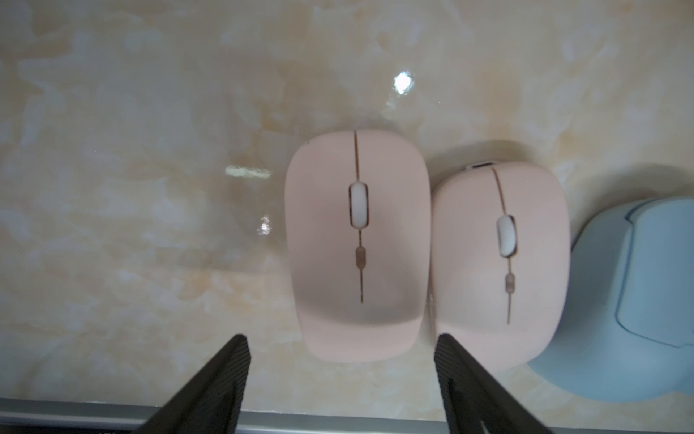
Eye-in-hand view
Looking down the gripper's axis, the fingertips are behind the pale pink oval plastic mouse seen at (360, 294) by 1 cm.
